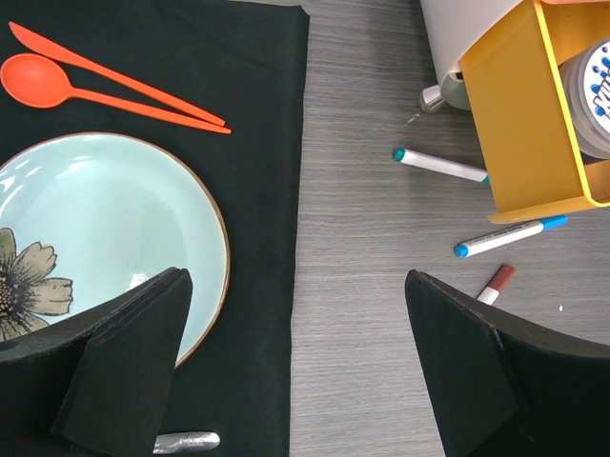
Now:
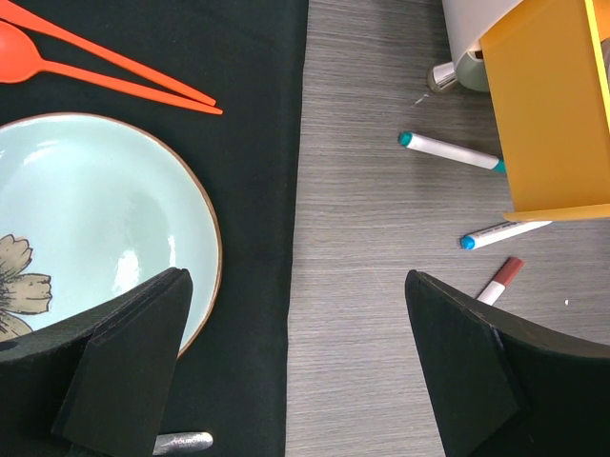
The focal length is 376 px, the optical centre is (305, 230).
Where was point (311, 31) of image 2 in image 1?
[311, 60]
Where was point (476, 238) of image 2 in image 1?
[469, 246]
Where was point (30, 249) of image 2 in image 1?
[54, 255]
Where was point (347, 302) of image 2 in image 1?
[347, 307]
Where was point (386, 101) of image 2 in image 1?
[380, 120]
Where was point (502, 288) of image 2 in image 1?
[497, 293]
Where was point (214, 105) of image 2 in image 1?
[224, 125]
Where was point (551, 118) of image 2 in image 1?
[522, 127]
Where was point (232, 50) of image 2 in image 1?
[239, 77]
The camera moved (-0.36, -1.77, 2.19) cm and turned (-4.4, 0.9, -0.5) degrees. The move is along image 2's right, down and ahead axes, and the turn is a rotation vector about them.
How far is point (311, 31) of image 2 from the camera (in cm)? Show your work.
In image 1: (311, 60)
Lens distortion: small
Without the rotation = (311, 60) rotated by (4.4, -0.9, 0.5) degrees = (307, 24)
Shift in y = 24 - 31 = -7 px, too small to triangulate
Estimated depth: about 31.4 cm
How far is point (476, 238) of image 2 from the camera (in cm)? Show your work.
In image 1: (469, 246)
Lens distortion: small
Without the rotation = (469, 246) rotated by (4.4, -0.9, 0.5) degrees = (462, 218)
Shift in y = 218 - 238 = -20 px
Pixels from centre = 218 - 230 = -12 px
Depth = (focal length * move down - pixels from centre * move ahead) / shift = (376 * (-1.77) - (-12) * 2.19) / (-20) = (-665.52 - (-26.28)) / (-20) = -639.24 / (-20) = 32.0 cm
